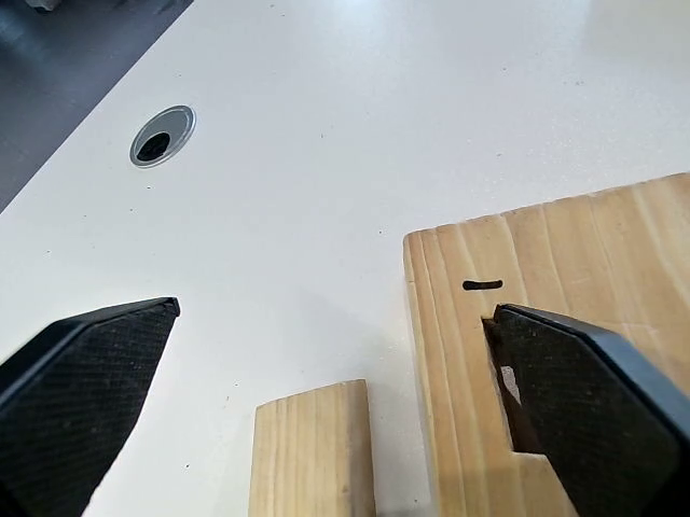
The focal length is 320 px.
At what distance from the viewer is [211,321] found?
16.4cm

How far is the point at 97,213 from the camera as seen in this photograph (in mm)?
236

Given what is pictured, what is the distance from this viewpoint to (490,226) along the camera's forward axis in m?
0.11

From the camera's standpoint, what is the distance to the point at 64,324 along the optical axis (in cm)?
6.3

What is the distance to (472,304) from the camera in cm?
9.9

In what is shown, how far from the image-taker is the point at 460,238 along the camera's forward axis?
0.11 m

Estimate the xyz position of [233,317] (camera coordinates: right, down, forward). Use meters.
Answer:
(-0.055, 0.017, 0.161)

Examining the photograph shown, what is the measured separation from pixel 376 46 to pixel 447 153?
0.10 meters

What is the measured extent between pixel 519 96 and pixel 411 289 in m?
0.12

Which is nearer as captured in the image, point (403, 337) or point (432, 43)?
point (403, 337)

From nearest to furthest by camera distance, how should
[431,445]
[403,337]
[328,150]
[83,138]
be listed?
[431,445], [403,337], [328,150], [83,138]

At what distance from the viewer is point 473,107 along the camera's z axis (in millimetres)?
163

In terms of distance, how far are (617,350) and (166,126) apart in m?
0.30

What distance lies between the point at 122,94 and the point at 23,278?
0.603 ft

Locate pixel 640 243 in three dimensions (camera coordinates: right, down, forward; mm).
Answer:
(83, -11, 91)

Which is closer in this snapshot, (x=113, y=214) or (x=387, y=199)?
(x=387, y=199)

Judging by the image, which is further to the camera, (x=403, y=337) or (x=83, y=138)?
(x=83, y=138)

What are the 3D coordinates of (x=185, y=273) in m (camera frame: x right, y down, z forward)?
(-0.089, -0.005, 0.184)

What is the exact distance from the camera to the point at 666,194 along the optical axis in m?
0.09

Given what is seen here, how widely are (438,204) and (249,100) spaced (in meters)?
0.16

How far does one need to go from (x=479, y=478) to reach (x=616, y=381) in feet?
0.15

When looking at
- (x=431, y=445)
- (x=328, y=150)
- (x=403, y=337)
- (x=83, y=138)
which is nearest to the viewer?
(x=431, y=445)

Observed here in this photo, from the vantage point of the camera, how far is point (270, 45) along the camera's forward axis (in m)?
0.25
